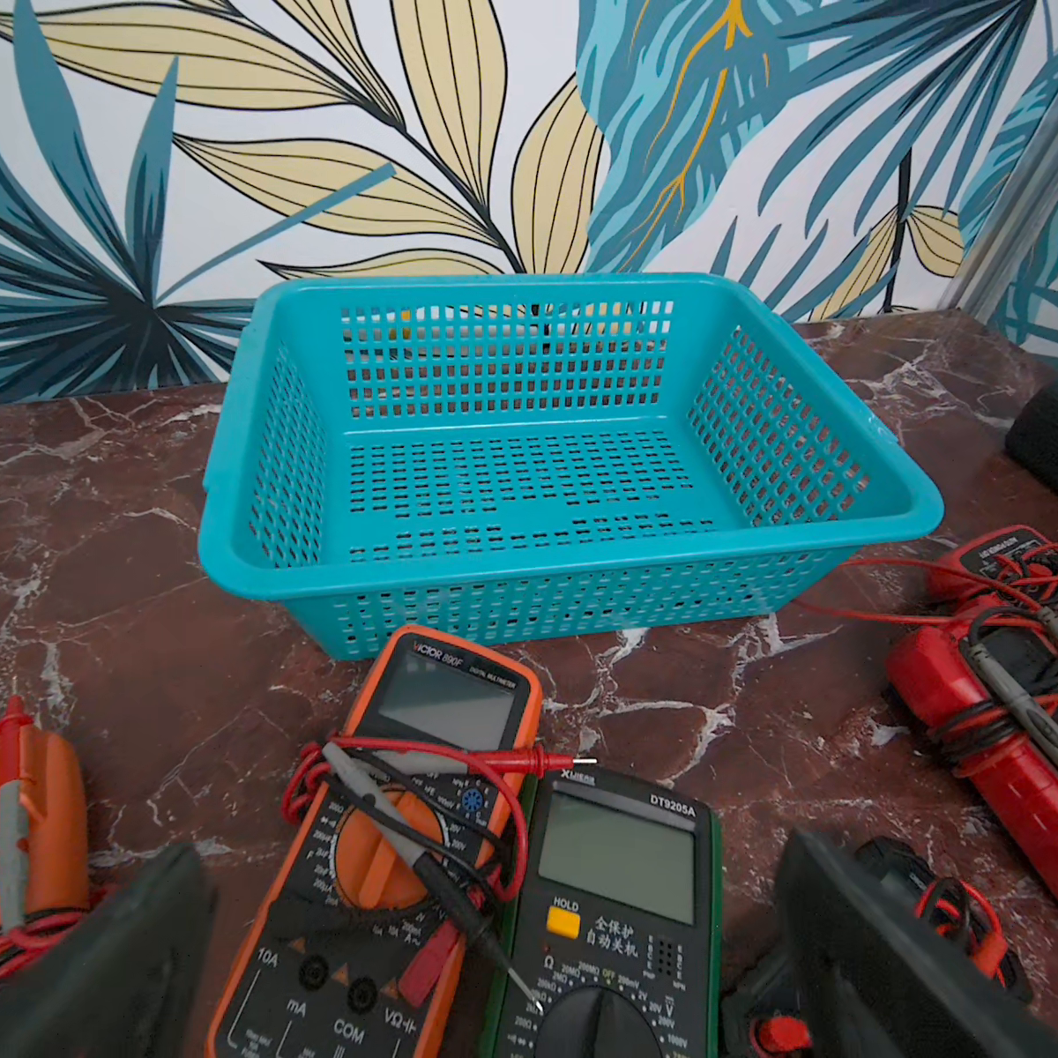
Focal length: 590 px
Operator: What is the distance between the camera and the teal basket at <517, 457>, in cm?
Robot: ~45.8 cm
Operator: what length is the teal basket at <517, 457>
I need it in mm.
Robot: ~356 mm
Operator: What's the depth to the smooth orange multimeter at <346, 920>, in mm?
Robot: ~213 mm
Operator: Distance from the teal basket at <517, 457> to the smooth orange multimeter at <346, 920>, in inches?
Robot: ~12.3 in
